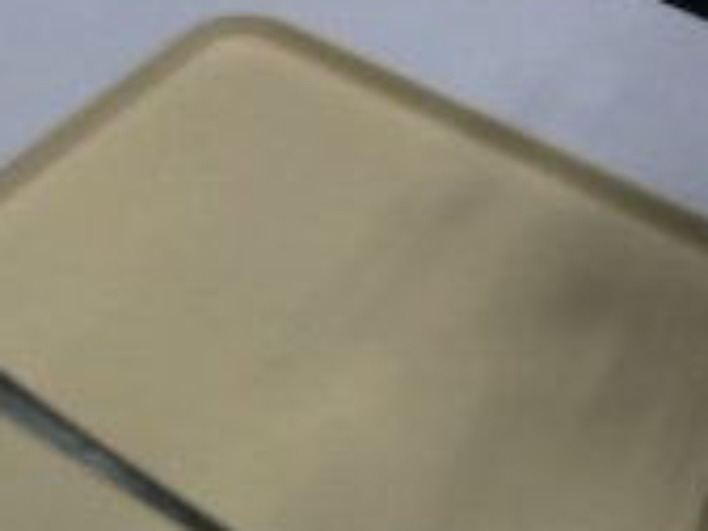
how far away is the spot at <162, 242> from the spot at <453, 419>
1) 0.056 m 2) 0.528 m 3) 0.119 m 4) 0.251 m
3)
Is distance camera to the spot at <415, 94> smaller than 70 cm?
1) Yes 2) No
1)
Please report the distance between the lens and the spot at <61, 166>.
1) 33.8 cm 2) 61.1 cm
1)
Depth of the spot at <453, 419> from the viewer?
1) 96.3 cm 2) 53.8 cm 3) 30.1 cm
3)
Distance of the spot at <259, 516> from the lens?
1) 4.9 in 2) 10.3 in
2)
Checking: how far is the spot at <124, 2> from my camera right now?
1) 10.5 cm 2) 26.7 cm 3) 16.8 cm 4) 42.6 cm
4)
